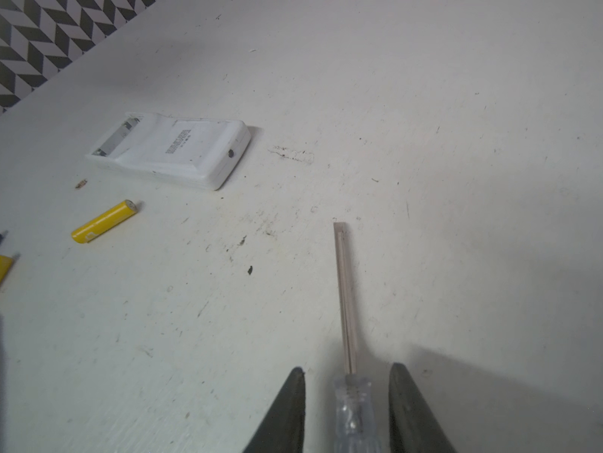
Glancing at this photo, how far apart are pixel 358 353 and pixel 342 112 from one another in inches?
6.20

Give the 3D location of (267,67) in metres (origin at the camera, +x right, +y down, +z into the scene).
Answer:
(-0.031, -0.152, 0.275)

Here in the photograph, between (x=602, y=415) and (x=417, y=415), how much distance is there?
6.6 cm

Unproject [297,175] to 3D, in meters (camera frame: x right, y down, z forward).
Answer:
(-0.001, -0.031, 0.172)

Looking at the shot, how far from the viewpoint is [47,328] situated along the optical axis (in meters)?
0.186

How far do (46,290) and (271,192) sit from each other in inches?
6.86

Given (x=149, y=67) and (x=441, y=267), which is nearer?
(x=441, y=267)

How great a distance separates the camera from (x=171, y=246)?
0.182 meters

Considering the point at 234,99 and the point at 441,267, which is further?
the point at 234,99

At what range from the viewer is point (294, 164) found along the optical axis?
179mm

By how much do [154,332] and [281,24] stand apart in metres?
0.334

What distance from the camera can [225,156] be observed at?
0.649ft

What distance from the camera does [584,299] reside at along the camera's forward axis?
79 millimetres

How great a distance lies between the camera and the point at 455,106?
0.152 metres

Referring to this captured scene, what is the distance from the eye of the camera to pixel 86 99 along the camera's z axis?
0.406 meters

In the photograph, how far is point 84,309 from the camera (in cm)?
18.2

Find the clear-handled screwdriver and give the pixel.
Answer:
(344, 298)

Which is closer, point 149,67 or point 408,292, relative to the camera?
point 408,292
